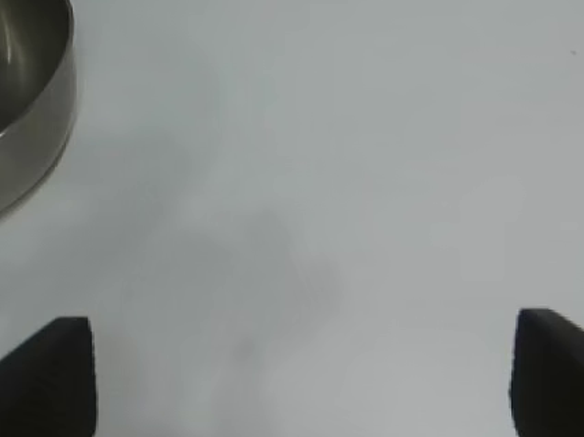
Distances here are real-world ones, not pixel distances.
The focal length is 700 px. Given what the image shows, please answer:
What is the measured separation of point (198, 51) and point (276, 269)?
0.208 m

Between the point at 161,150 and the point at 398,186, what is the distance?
0.156 metres

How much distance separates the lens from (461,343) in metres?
0.366

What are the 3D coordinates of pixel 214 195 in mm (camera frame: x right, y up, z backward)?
(-48, 14, -434)

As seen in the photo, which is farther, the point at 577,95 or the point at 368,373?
the point at 577,95

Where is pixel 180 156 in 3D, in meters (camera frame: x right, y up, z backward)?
(-0.073, 0.040, -0.454)

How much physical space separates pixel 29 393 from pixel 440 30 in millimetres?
486

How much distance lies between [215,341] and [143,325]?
41 millimetres

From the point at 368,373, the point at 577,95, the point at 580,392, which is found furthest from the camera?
the point at 577,95

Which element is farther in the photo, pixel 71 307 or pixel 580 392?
pixel 71 307

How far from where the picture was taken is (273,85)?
1.625 feet

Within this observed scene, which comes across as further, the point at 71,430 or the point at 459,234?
the point at 459,234

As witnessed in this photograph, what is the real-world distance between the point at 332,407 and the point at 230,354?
5.9 centimetres

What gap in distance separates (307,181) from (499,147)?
0.126m

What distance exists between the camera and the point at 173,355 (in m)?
0.366

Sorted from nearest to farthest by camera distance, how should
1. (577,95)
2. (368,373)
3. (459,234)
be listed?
(368,373), (459,234), (577,95)

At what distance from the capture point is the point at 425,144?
0.454 m

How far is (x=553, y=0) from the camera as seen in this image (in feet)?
1.794

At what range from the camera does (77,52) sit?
52.6 centimetres

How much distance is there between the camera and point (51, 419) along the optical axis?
0.103m

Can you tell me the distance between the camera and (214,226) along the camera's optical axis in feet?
1.373

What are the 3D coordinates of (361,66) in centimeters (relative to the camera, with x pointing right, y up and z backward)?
(5.0, 11.0, -50.5)

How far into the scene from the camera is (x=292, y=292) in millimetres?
388
